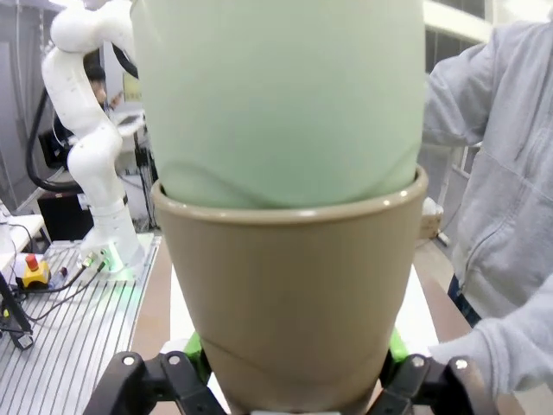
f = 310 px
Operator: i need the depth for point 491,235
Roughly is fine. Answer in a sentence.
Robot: The depth is 18 in.
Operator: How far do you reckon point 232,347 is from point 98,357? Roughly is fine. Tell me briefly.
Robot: Roughly 27 in.
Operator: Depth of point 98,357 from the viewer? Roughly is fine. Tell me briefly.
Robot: Approximately 22 in.
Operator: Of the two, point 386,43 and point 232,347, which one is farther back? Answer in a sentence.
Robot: That's point 232,347.
